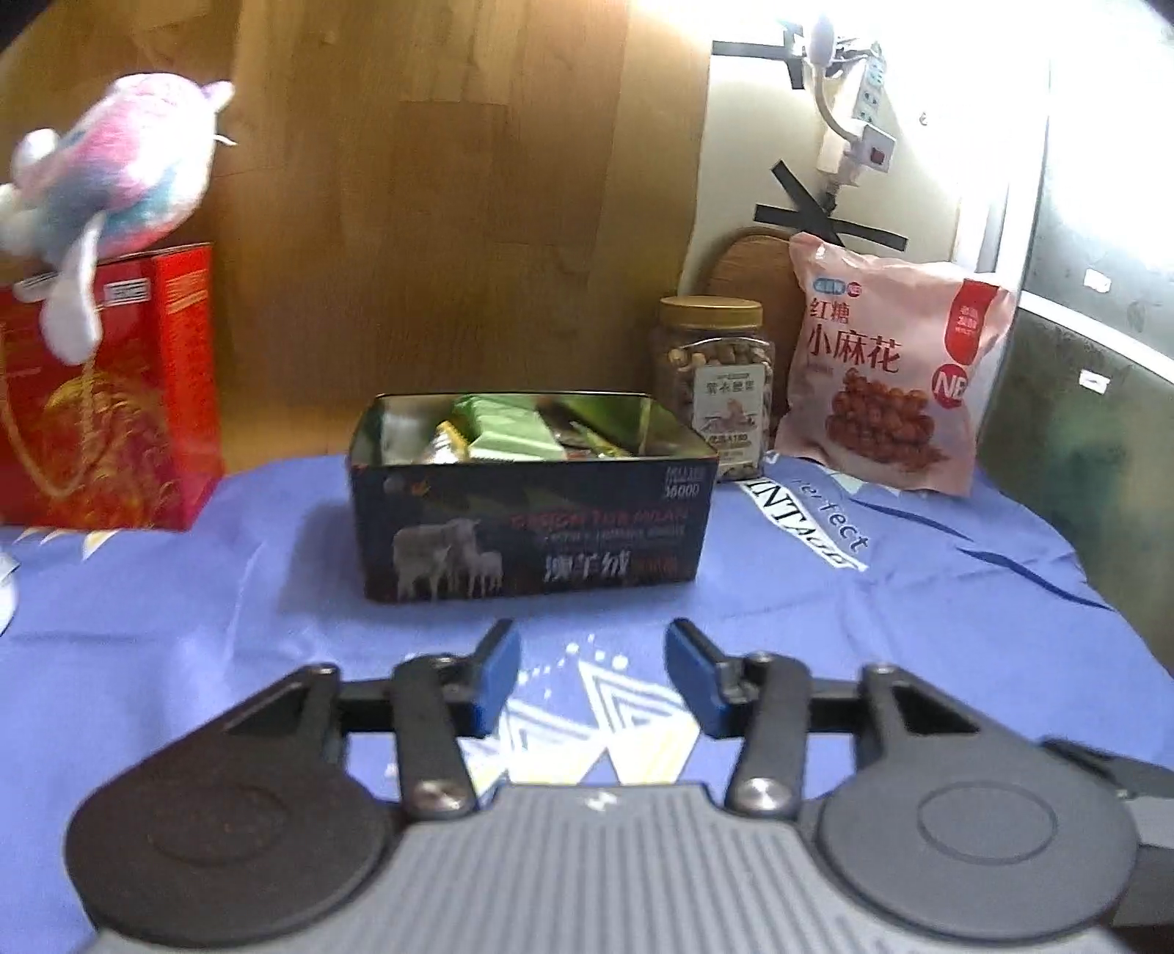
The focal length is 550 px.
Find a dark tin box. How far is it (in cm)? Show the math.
Position in the image: (533, 540)
Opposite edges: (352, 500), (713, 488)
Size in the image = sqrt((713 - 352)^2 + (500 - 488)^2) = 361 px
Physical size ≈ 19.2 cm
Distance = focal length * physical size / size in the image = 550 * 19.2 / 361 = 29.3 cm
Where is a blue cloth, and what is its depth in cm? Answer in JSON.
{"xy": [881, 632], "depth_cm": 29.4}
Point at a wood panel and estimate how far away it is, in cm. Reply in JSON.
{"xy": [456, 184], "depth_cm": 36.4}
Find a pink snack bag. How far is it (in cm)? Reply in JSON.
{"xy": [892, 382], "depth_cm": 44.1}
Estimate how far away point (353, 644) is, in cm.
24.4
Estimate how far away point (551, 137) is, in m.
0.362
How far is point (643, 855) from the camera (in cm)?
5.0
